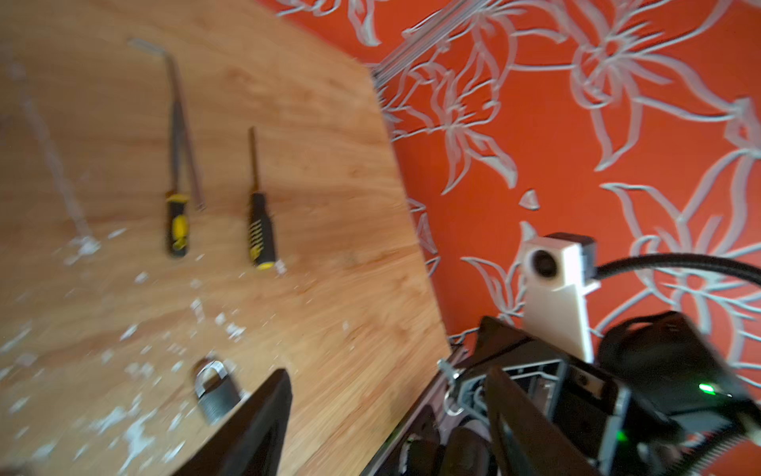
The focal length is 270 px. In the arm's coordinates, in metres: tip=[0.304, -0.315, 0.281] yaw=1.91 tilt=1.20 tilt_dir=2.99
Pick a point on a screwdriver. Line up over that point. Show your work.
Screwdriver: pixel (262, 252)
Spot straight below the gripper: (157, 387)
Error right in the image ~ 0.052 m
Error up in the image ~ 0.133 m
Image right, in the arm's axes = (cos(yaw), sin(yaw)) = (cos(1.91), sin(1.91)) = (-0.333, 0.943)
Image up, in the arm's axes = (-sin(yaw), cos(yaw)) = (-0.943, -0.333)
Move = error right * image right + error up * image up = 0.052 * (-0.333, 0.943) + 0.133 * (-0.943, -0.333) = (-0.143, 0.005) m
New position = tip + move = (0.304, -0.315) + (-0.143, 0.005) = (0.161, -0.310) m
Length of the move = sqrt((-0.143)**2 + 0.005**2) = 0.143 m
Lined up already (within 0.02 m)? 0.143 >= 0.02, so no
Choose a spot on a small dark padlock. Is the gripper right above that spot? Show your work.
Small dark padlock: pixel (220, 397)
Spot straight below the gripper: (157, 387)
Error right in the image ~ 0.051 m
Error up in the image ~ -0.008 m
Image right, in the arm's axes = (cos(yaw), sin(yaw)) = (cos(1.91), sin(1.91)) = (-0.333, 0.943)
Image up, in the arm's axes = (-sin(yaw), cos(yaw)) = (-0.943, -0.333)
Move = error right * image right + error up * image up = 0.051 * (-0.333, 0.943) + (-0.008) * (-0.943, -0.333) = (-0.009, 0.051) m
New position = tip + move = (0.304, -0.315) + (-0.009, 0.051) = (0.295, -0.264) m
Length of the move = sqrt((-0.009)**2 + 0.051**2) = 0.052 m
Lined up (within 0.02 m)? 0.052 >= 0.02, so no
